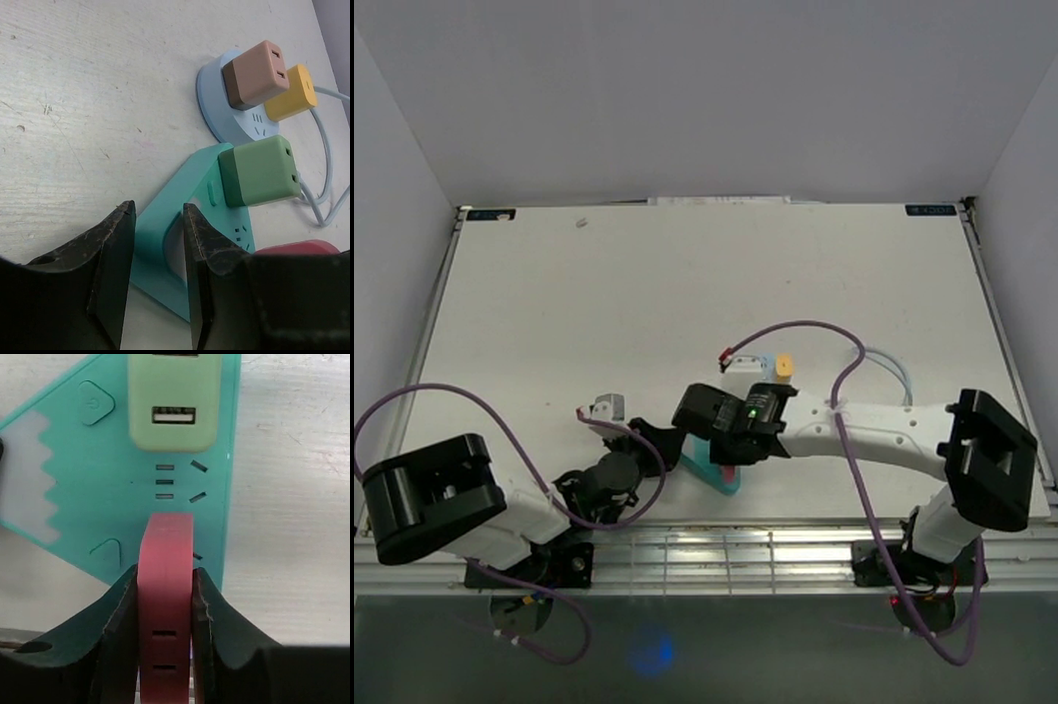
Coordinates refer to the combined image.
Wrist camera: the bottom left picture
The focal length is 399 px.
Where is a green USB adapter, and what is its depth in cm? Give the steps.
Pixel: (176, 375)
Opposite edges: (128, 375), (221, 375)
Size in the image = 221 - 128 = 93 px
Actual size ≈ 2.7 cm
Distance from the camera = focal length * actual size / size in the image = 399 * 2.7 / 93 = 11.6 cm
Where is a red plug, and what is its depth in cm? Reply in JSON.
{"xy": [165, 620], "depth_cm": 12.1}
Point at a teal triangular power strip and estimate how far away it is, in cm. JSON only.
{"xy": [64, 456], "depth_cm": 16.5}
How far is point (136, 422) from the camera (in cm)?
11.7
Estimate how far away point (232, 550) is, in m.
0.215
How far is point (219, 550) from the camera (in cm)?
17.6
